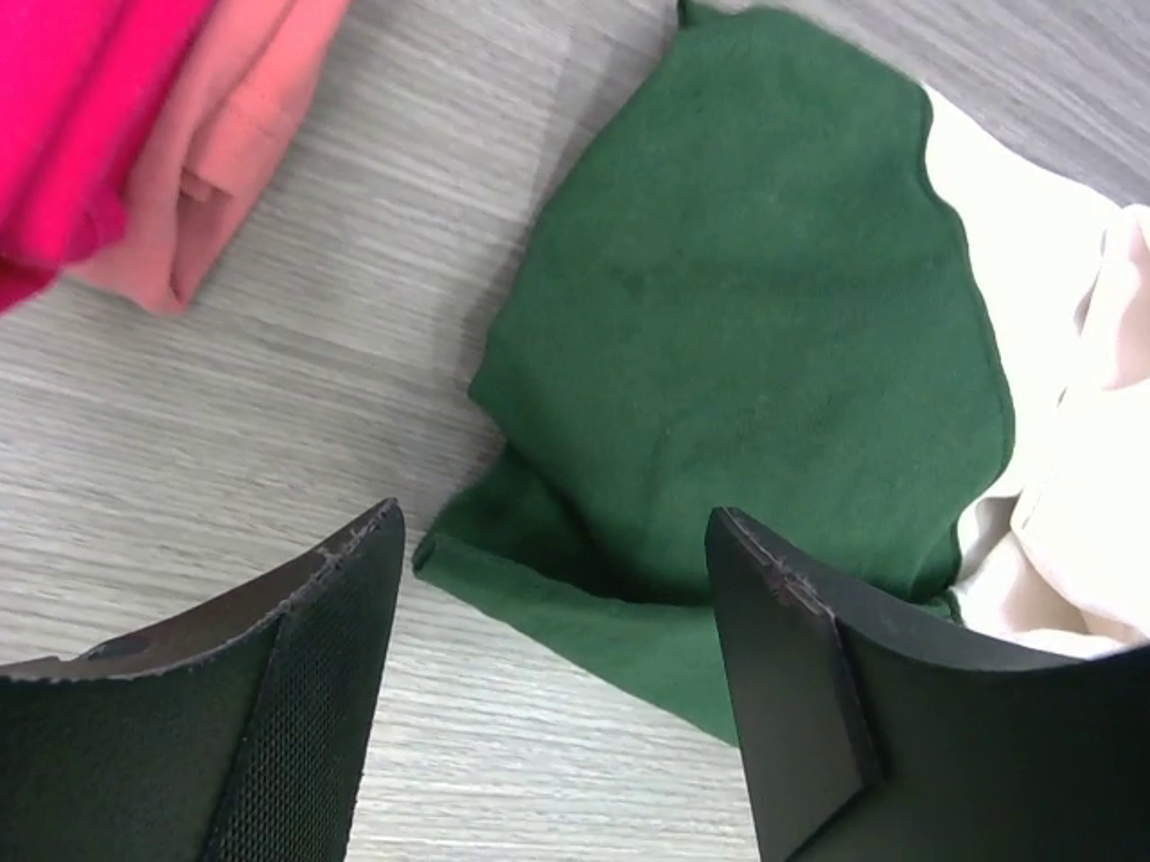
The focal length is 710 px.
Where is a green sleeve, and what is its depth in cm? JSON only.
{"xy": [755, 324], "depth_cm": 19.5}
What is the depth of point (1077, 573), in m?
0.22
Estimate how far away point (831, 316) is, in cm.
19.7
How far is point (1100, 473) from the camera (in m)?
0.22
